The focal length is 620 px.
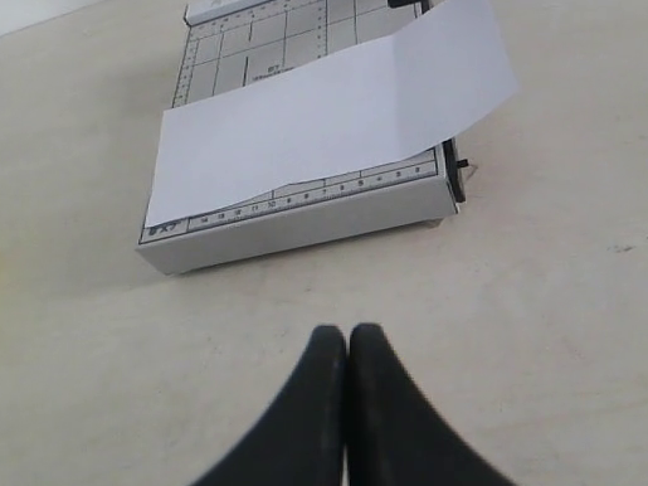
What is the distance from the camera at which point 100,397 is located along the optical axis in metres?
0.353

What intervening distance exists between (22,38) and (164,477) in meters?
0.524

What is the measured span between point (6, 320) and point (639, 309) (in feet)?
1.215

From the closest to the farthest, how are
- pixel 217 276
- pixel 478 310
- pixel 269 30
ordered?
pixel 478 310 → pixel 217 276 → pixel 269 30

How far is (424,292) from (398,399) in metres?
0.225

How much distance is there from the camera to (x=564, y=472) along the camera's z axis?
248 millimetres

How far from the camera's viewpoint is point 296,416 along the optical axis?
0.283 feet

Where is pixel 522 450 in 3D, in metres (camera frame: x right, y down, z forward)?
(0.081, 0.083, 0.258)

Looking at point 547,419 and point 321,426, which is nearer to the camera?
point 321,426

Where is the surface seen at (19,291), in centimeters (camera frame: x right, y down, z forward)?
(-20.1, 3.1, 42.7)

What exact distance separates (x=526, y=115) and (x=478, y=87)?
0.058 metres

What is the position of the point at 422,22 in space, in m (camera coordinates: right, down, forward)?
(0.058, -0.131, 0.360)

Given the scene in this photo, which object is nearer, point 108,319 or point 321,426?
point 321,426

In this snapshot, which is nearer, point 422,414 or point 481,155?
point 422,414

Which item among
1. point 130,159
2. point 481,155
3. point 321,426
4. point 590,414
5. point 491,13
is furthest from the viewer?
point 130,159

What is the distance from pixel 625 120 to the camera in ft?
1.058

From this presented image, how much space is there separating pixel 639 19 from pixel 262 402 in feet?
0.999

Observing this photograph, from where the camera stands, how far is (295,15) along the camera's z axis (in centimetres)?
42.4

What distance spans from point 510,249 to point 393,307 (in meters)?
0.065

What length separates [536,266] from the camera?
0.977ft

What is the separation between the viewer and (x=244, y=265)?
0.366m

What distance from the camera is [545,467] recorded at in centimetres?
25.2

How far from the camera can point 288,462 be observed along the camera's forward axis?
0.075 meters
